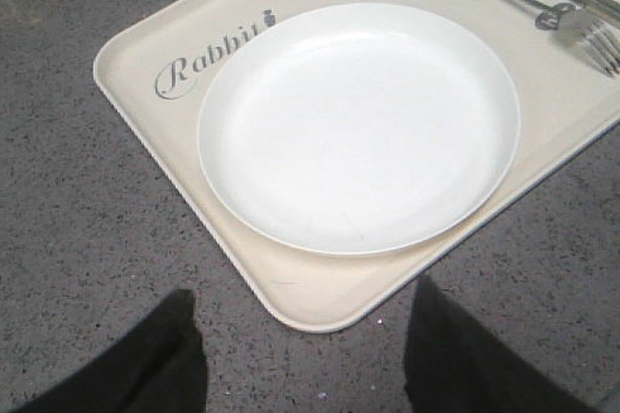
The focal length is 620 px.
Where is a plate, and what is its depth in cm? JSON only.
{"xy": [357, 128], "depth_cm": 36.7}
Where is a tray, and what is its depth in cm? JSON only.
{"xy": [155, 68], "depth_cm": 42.1}
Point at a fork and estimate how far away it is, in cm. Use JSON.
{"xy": [577, 27], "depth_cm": 37.8}
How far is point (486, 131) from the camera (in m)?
0.349
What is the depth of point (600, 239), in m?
0.311
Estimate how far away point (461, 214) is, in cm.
32.0
